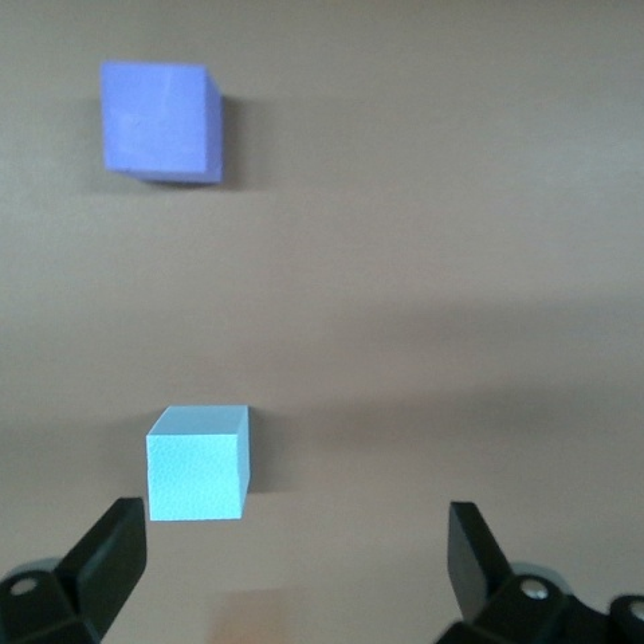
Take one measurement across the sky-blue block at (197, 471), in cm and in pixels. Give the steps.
Physical size ≈ 8.1 cm
Edge pixels: (197, 405), (197, 519)
Apparent size = 519 − 405 = 114 px
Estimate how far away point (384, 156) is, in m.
0.37
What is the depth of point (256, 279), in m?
0.38
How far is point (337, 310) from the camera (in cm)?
38.9
